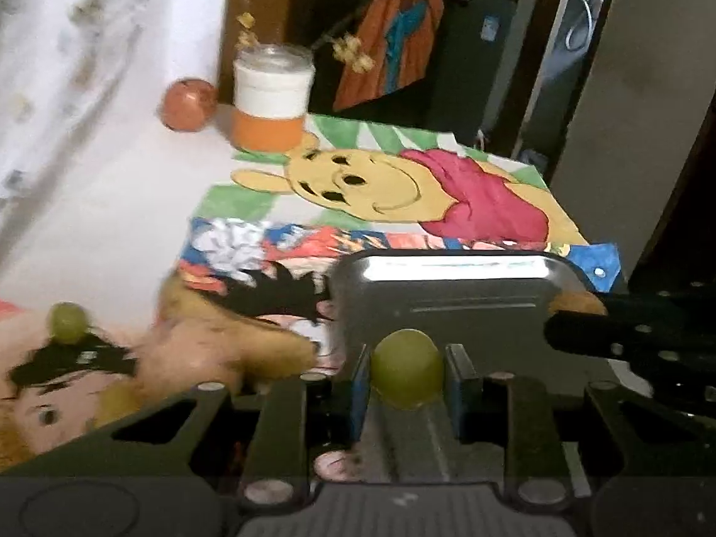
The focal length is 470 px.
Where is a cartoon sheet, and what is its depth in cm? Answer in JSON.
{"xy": [402, 185], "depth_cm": 49.2}
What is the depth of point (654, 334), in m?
0.162
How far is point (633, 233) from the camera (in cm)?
119.1
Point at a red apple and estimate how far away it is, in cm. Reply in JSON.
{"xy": [188, 104], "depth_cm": 46.3}
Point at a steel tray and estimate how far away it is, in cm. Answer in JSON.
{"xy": [452, 305], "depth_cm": 33.3}
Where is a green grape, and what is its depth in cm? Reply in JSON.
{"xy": [407, 369], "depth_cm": 14.4}
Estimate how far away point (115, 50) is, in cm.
31.0
